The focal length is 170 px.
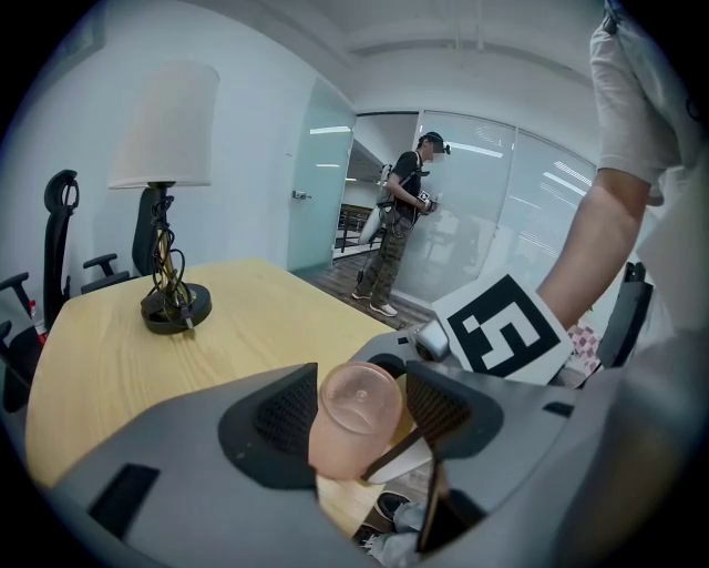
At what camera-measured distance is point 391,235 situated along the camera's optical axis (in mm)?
1460

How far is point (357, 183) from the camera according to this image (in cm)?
394.4

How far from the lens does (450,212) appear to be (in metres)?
1.610

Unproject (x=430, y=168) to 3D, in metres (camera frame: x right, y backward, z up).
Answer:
(0.792, -1.567, 1.274)

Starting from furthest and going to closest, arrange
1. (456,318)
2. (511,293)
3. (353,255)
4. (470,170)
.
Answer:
(353,255), (470,170), (456,318), (511,293)

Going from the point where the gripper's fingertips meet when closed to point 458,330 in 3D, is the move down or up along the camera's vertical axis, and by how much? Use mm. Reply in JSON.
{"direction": "up", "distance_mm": 22}

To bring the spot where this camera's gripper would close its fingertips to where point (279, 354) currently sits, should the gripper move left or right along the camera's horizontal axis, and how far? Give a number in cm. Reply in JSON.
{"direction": "left", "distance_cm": 11.9}

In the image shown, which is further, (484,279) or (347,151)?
(347,151)

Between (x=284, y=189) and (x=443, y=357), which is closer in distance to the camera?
(x=443, y=357)

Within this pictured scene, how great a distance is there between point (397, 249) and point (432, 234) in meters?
0.602

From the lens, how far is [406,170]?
1.193 meters

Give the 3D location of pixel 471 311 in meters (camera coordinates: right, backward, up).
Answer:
(0.073, -0.096, -0.019)

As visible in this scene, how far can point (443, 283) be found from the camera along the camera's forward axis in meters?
1.842

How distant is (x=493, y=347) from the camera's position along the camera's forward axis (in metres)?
0.077

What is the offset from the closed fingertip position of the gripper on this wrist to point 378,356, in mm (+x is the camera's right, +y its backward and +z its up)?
(11, -44, -19)

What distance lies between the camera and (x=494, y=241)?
146.6cm

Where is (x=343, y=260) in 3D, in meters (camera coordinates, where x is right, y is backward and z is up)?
(-0.288, -3.187, 0.433)

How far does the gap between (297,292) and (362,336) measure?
0.189m

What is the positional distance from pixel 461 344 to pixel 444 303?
32 millimetres

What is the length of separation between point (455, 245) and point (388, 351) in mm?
1901

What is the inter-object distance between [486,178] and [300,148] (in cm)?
195.5

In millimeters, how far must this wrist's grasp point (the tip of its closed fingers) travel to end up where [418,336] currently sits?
38

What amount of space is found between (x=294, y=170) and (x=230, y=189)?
682mm

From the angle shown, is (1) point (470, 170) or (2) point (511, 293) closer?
(2) point (511, 293)

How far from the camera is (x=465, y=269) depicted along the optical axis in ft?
5.518

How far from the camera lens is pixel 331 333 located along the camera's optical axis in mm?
282

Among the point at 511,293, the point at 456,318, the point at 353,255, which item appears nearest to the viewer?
the point at 511,293
